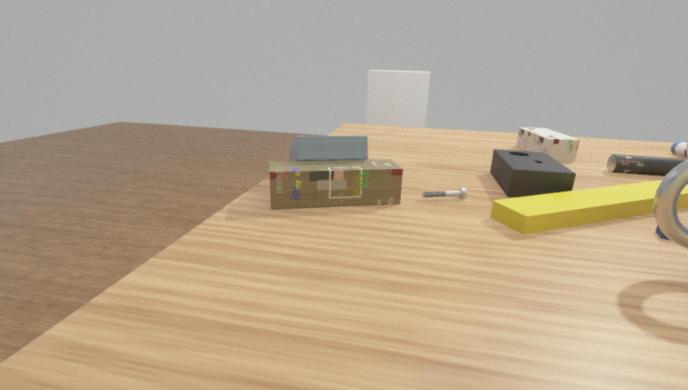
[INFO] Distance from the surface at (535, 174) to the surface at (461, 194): 0.066 metres
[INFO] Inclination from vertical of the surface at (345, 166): 89 degrees
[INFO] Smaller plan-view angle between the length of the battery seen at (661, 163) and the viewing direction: 81 degrees
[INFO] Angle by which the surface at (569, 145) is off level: 90 degrees
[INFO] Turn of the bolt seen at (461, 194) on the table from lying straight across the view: 11 degrees
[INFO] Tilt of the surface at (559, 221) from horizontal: 90 degrees
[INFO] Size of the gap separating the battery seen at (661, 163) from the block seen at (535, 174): 0.093 metres
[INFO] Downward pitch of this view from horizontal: 19 degrees
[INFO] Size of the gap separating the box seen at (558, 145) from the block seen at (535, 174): 0.085 metres
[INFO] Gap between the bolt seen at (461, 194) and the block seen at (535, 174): 0.042 metres
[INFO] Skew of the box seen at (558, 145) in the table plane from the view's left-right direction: 87 degrees
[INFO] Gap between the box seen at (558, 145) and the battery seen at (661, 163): 0.039 metres
